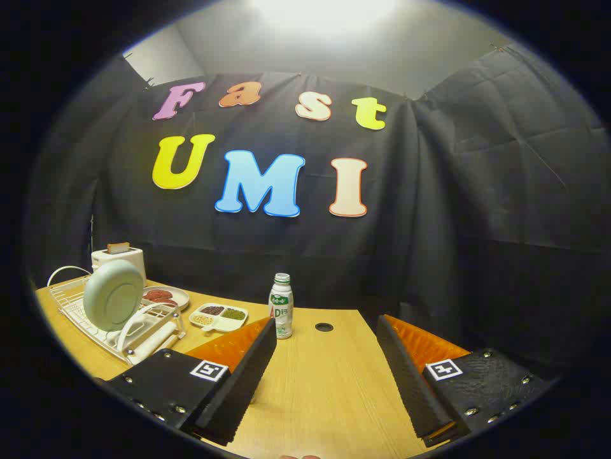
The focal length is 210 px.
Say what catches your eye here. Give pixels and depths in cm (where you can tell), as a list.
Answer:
- rack (81,320)
- bottle (282,306): 44.9 cm

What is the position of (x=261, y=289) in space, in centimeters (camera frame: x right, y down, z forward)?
(-18.3, 27.4, 80.6)

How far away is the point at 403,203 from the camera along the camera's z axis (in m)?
0.86

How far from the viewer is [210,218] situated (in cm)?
79.8

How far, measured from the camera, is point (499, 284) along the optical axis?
362 millimetres

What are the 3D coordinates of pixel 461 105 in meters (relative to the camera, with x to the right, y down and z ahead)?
(0.655, -0.653, 0.556)

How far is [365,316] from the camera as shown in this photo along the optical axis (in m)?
0.83

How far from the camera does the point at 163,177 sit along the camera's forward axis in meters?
0.77

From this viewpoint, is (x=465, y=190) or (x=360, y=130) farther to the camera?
(x=360, y=130)

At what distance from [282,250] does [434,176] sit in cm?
73.9

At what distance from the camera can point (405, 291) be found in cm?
78.3

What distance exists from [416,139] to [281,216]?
0.82 meters

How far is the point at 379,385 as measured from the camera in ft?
0.83

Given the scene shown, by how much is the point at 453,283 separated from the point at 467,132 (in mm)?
684

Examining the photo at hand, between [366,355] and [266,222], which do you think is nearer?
[366,355]

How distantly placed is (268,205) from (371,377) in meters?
0.75

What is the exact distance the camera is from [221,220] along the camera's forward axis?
0.80 meters

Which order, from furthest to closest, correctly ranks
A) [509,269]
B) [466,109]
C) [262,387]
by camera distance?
[466,109], [509,269], [262,387]
